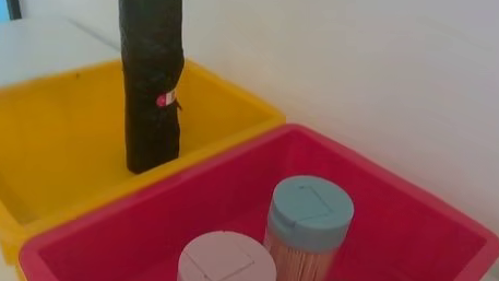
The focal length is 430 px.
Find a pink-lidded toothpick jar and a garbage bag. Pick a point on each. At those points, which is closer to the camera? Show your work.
Pink-lidded toothpick jar: pixel (226, 273), depth ≈ 20.7 cm
Garbage bag: pixel (152, 71), depth ≈ 31.6 cm
Comparison: 20.7 < 31.6
Closer to the camera: pink-lidded toothpick jar
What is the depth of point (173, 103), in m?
0.348
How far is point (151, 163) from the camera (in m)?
0.371
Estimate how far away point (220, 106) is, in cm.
40.1
